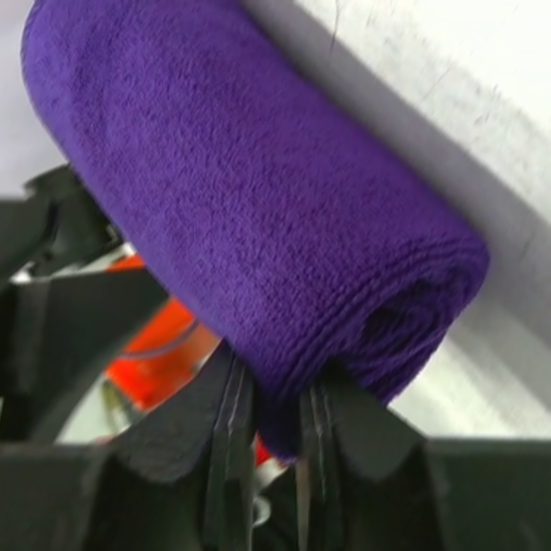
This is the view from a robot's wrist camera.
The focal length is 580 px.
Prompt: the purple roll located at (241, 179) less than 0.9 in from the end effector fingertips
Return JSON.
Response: {"value": false}

